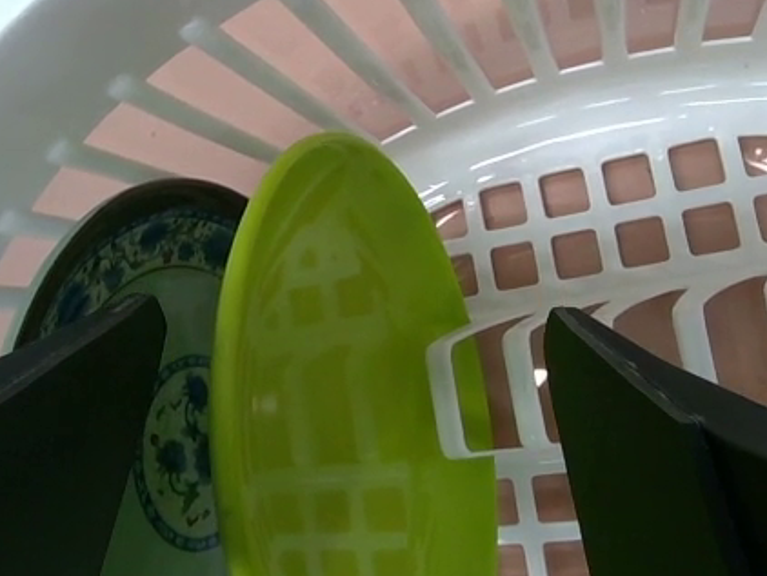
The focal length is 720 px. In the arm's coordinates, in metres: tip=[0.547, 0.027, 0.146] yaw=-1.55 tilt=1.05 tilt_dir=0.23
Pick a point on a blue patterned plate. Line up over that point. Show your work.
Blue patterned plate: at (182, 453)
Going straight down, the gripper lands at: (445, 323)
Offset right in the picture ≈ -0.063 m
Offset up in the picture ≈ -0.037 m
Picture right, in the arm's axes = (cos(yaw), sin(yaw)) = (cos(-1.55), sin(-1.55)) = (0.021, -1.000)
Picture up, in the arm's axes = (-sin(yaw), cos(yaw)) = (1.000, 0.021)
Move = offset right × picture right + offset up × picture up = -0.063 × (0.021, -1.000) + (-0.037) × (1.000, 0.021) = (-0.038, 0.062) m
New position = tip + move = (0.547, 0.027) + (-0.038, 0.062) = (0.509, 0.089) m
Length of the move = √((-0.038)² + 0.062²) = 0.073 m
Lined up already (within 0.02 m)? 0.073 ≥ 0.02, so no
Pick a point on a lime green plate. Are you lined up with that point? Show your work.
Lime green plate: at (351, 413)
Going straight down, the gripper lands at: (445, 323)
Offset right in the picture ≈ -0.010 m
Offset up in the picture ≈ -0.023 m
Picture right, in the arm's axes = (cos(yaw), sin(yaw)) = (cos(-1.55), sin(-1.55)) = (0.021, -1.000)
Picture up, in the arm's axes = (-sin(yaw), cos(yaw)) = (1.000, 0.021)
Move = offset right × picture right + offset up × picture up = -0.010 × (0.021, -1.000) + (-0.023) × (1.000, 0.021) = (-0.023, 0.010) m
New position = tip + move = (0.547, 0.027) + (-0.023, 0.010) = (0.524, 0.037) m
Length of the move = √((-0.023)² + 0.010²) = 0.025 m
Lined up (within 0.02 m)? 0.025 ≥ 0.02, so no
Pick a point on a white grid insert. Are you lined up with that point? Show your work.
White grid insert: at (669, 160)
Going straight down, the gripper lands at: (445, 323)
Offset right in the picture ≈ 0.069 m
Offset up in the picture ≈ 0.056 m
Picture right, in the arm's axes = (cos(yaw), sin(yaw)) = (cos(-1.55), sin(-1.55)) = (0.021, -1.000)
Picture up, in the arm's axes = (-sin(yaw), cos(yaw)) = (1.000, 0.021)
Move = offset right × picture right + offset up × picture up = 0.069 × (0.021, -1.000) + 0.056 × (1.000, 0.021) = (0.057, -0.068) m
New position = tip + move = (0.547, 0.027) + (0.057, -0.068) = (0.604, -0.041) m
Length of the move = √(0.057² + (-0.068)²) = 0.089 m
Lined up (within 0.02 m)? 0.089 ≥ 0.02, so no
